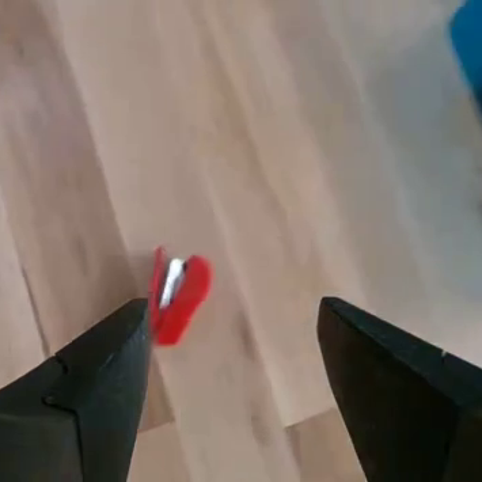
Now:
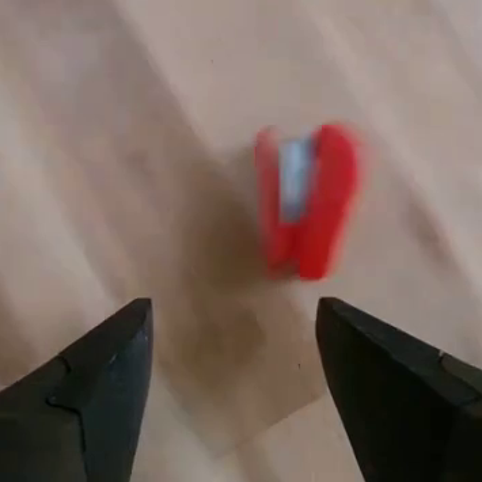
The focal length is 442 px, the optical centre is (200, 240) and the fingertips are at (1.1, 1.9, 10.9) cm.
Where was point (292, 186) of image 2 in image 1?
[169, 287]
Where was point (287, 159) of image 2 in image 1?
[171, 269]
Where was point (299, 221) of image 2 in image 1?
[167, 309]
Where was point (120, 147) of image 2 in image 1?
[68, 230]
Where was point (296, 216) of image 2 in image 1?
[167, 306]
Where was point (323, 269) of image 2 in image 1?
[176, 340]
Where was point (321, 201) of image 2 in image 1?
[181, 300]
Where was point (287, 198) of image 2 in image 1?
[165, 293]
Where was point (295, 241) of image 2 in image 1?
[161, 321]
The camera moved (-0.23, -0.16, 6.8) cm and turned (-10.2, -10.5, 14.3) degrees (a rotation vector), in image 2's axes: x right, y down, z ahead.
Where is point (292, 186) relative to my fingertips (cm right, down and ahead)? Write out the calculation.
Same point in image 1: (169, 287)
Lens distortion: small
Without the rotation = (169, 287) rotated by (10.2, 10.5, -14.3) degrees = (252, 205)
Shift in x = 252 - 292 = -40 px
Pixels from centre = 252 - 200 = 52 px
Depth = (focal length × move right - pixels from centre × move ahead) / shift = (442 × (-0.23) - 52 × 6.8) / (-40) = (-101.66 - 353.6) / (-40) = -455.26 / (-40) = 11.4 cm
Right of the camera = (x - centre x) × depth / focal length = (292 - 200) × 11.4 / 442 = 2.4 cm
Down from the camera = (y - centre y) × depth / focal length = (186 - 240) × 11.4 / 442 = -1.4 cm
Offset = (right, down, depth) - fingertips = (2.4, -1.4, 11.4) - (1.1, 1.9, 10.9) = (1.3, -3.3, 0.5) cm
If I closed now, would that point be between the fingertips? no
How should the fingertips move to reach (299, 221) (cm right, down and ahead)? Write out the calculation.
Same point in image 1: (167, 309)
Lens distortion: small
Without the rotation = (167, 309) rotated by (10.2, 10.5, -14.3) degrees = (256, 226)
Shift in x = 256 - 299 = -43 px
Pixels from centre = 256 - 200 = 56 px
Depth = (focal length × move right - pixels from centre × move ahead) / shift = (442 × (-0.23) - 56 × 6.8) / (-43) = (-101.66 - 380.8) / (-43) = -482.46 / (-43) = 11.2 cm
Right of the camera = (x - centre x) × depth / focal length = (299 - 200) × 11.2 / 442 = 2.5 cm
Down from the camera = (y - centre y) × depth / focal length = (221 - 240) × 11.2 / 442 = -0.5 cm
Offset = (right, down, depth) - fingertips = (2.5, -0.5, 11.2) - (1.1, 1.9, 10.9) = (1.4, -2.4, 0.3) cm
If I closed now, would that point be between the fingertips? no
